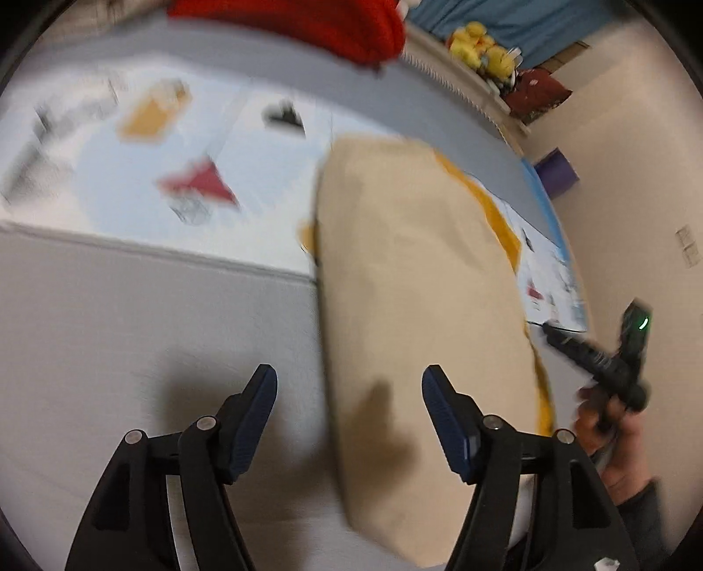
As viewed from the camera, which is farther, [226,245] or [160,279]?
[226,245]

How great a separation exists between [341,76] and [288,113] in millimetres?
251

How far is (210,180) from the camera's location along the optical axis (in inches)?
8.67

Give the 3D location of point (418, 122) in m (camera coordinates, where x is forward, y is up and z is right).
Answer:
(0.515, 0.406, 0.158)

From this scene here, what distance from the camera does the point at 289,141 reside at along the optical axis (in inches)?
11.38

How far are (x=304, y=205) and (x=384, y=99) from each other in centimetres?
42.6

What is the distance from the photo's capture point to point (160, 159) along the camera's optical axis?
19.9 cm

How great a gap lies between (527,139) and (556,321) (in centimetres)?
112.4

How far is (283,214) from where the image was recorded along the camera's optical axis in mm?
249

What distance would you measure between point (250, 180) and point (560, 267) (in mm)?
1003

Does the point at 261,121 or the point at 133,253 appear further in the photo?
the point at 261,121

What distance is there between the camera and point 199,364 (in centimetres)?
17.5

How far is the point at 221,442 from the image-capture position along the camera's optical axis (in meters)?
0.07

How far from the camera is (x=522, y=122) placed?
0.98 meters

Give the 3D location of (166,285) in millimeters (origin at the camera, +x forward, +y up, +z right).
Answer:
(177, 10, -145)

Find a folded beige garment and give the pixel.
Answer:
[418, 263]

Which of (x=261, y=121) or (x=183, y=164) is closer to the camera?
(x=183, y=164)

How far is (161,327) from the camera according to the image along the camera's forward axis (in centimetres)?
16.8
